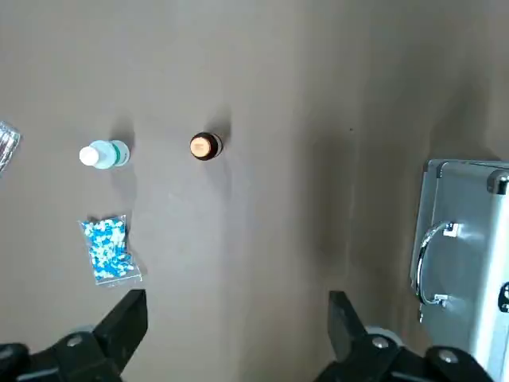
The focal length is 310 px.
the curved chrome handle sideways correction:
right: 0.247 metres
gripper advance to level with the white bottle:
0.327 metres
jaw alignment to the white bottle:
left: 0.237 metres, up: 0.072 metres
